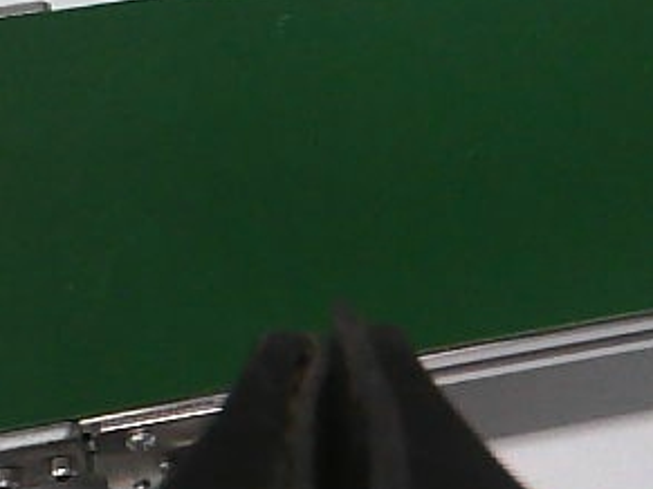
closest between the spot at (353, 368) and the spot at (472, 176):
The spot at (353, 368)
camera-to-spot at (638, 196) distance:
0.329 m
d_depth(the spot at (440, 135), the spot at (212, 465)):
0.255 m
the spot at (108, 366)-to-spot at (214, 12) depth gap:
0.067 m
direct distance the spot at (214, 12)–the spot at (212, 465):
0.300 m
